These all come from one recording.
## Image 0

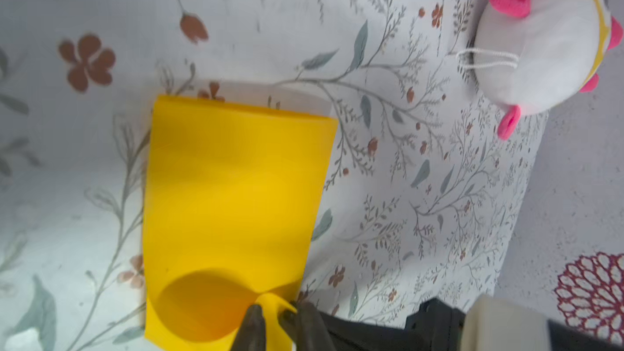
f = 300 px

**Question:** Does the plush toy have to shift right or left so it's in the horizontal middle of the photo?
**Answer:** Left

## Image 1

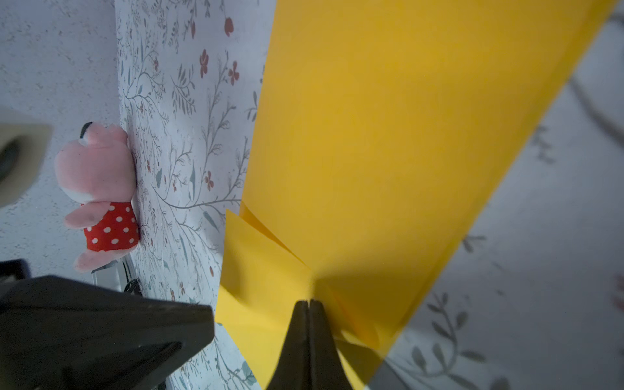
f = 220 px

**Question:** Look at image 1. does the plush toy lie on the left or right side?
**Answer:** Left

